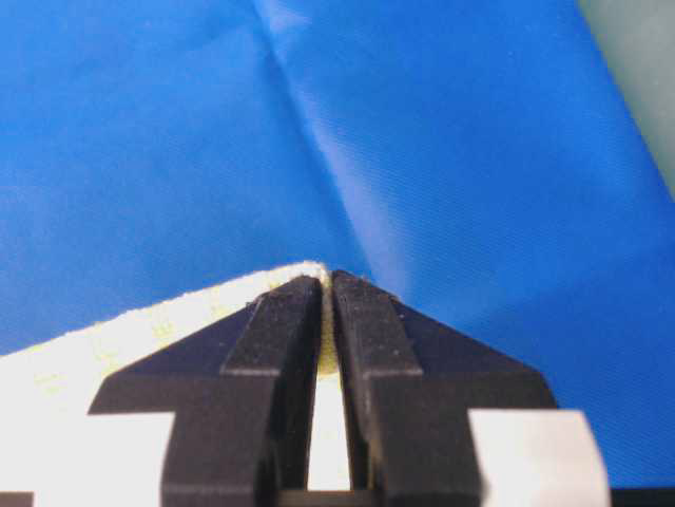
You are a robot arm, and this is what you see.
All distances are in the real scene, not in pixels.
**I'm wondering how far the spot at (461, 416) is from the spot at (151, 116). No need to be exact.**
Straight line: 24 cm.

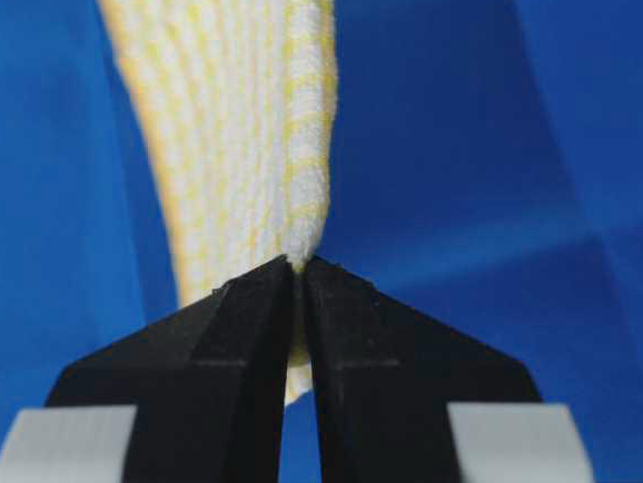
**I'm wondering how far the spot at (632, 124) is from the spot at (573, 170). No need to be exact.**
Straight line: 3 cm.

